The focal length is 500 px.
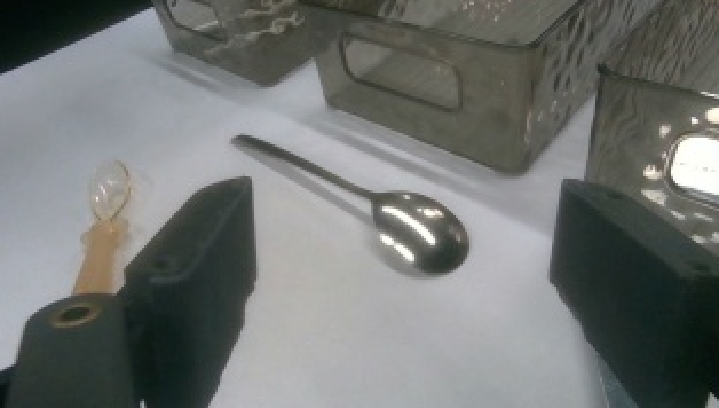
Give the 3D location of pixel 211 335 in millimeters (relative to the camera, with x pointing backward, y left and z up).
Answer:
(-74, 22, -19)

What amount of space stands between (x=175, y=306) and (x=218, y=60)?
37.3 cm

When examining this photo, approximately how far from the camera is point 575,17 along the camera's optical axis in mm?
235

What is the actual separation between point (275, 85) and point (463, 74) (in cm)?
18.2

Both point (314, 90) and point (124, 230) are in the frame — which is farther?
point (314, 90)

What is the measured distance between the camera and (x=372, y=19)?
10.22 inches

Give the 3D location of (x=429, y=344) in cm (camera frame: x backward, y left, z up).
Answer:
(-20.5, -2.8, -5.7)

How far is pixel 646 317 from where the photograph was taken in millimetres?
75

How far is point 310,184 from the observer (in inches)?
11.35

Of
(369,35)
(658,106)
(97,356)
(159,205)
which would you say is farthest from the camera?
(159,205)

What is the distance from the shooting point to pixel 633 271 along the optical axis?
77 mm

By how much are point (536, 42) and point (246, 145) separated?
189 millimetres

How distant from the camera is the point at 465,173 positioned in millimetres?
275

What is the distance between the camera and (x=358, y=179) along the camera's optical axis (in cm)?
28.5

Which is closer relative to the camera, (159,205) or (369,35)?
(369,35)

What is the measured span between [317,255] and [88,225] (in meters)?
0.147

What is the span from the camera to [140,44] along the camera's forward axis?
47.7 centimetres

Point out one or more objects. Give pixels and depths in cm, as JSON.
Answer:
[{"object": "polished steel spoon", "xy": [413, 230], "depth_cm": 23.9}, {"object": "tan wooden handle", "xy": [106, 223], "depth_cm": 28.2}]
